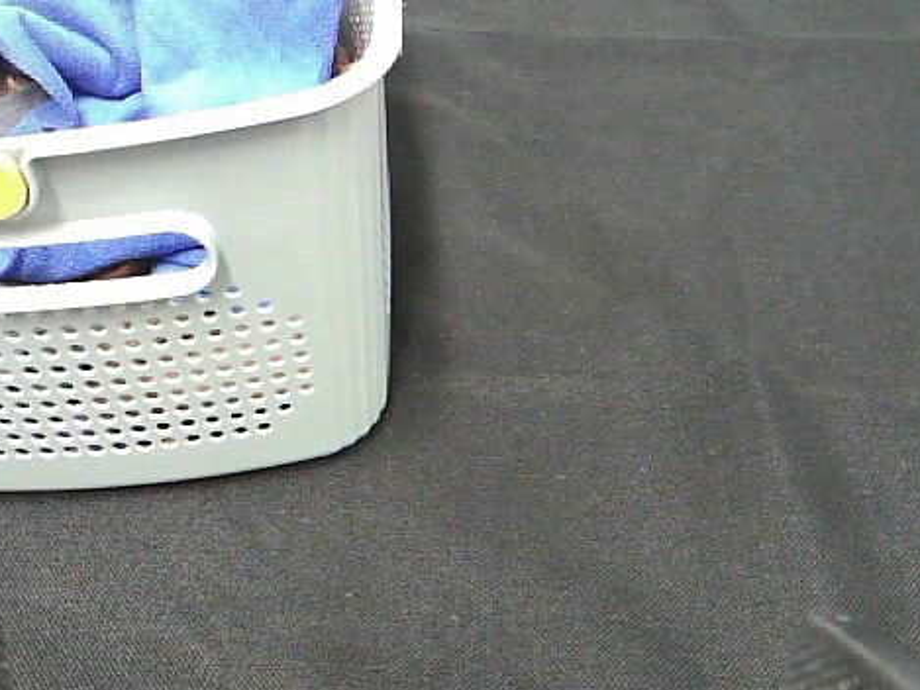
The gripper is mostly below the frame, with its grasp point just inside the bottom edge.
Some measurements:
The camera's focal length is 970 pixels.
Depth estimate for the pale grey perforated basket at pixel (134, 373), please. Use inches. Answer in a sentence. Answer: It's 15.0 inches away.
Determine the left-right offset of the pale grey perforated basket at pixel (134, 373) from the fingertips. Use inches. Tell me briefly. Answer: Estimate: 4.0 inches to the left.
